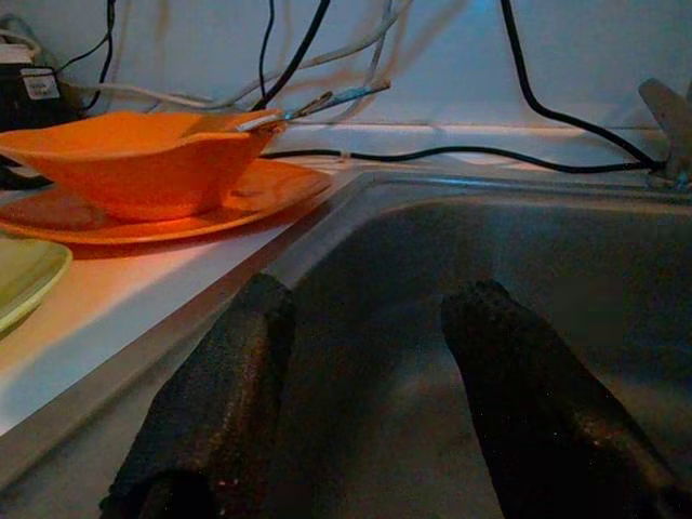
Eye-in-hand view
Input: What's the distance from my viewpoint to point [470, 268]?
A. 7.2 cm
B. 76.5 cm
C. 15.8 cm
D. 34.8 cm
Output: D.
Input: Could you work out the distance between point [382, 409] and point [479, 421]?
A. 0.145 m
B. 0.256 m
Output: B.
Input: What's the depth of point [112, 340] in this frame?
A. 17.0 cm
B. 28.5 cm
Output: A.
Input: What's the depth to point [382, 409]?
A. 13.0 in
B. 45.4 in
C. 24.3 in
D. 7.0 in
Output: A.
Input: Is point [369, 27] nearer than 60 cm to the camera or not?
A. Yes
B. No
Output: A.
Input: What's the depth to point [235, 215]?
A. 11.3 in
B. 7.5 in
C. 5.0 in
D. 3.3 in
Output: A.
